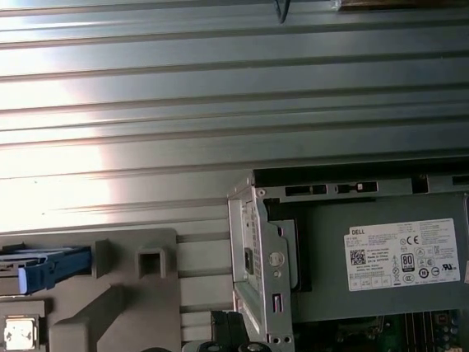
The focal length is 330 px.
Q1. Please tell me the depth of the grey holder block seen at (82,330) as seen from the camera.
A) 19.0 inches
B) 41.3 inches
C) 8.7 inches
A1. C

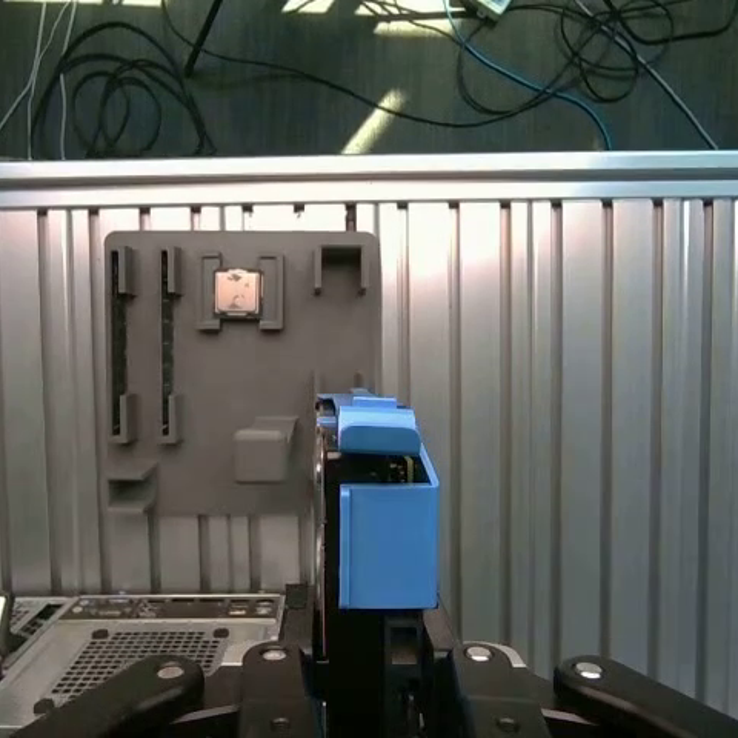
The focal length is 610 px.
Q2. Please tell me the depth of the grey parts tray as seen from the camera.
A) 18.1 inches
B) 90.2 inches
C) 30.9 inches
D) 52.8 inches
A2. A

